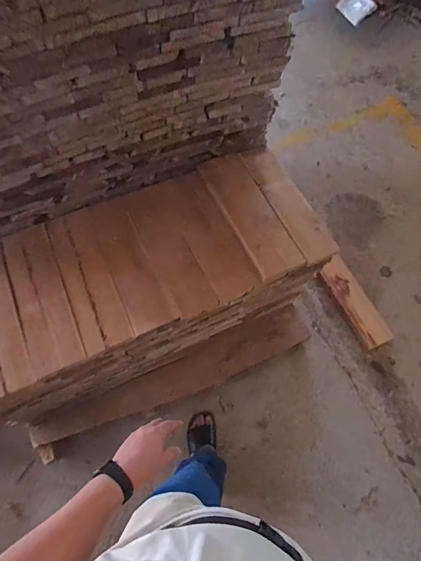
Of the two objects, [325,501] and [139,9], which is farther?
[325,501]

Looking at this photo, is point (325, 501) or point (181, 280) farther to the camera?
point (325, 501)

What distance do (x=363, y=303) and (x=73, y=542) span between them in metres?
1.46

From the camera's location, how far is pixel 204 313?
1.04 meters

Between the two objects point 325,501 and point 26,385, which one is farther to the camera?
point 325,501

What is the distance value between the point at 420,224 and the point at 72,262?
1.60m

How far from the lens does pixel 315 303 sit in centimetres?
160.7

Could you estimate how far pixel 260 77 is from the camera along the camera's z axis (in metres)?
0.99

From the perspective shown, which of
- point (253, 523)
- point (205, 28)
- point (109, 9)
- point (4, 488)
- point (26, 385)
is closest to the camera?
point (253, 523)

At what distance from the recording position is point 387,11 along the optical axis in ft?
6.94

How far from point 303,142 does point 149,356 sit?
1.54 m

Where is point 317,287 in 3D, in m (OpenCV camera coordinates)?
(0.489, 0.032, 1.621)

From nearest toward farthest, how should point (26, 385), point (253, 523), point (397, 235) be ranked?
point (253, 523)
point (26, 385)
point (397, 235)

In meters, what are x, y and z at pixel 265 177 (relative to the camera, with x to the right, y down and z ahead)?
(0.182, -0.344, 1.177)

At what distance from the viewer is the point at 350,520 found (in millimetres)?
1284

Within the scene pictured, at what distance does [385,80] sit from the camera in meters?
2.16

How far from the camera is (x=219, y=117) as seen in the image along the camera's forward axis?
3.515 ft

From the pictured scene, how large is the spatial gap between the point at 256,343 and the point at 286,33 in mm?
1039

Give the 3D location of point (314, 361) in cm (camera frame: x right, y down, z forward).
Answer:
(42.9, 33.3, 146.1)

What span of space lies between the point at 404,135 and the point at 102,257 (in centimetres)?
187.7

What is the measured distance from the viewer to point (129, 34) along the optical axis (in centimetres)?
76.1

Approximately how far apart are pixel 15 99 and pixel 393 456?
168.1 cm

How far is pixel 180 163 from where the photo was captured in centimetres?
116.1
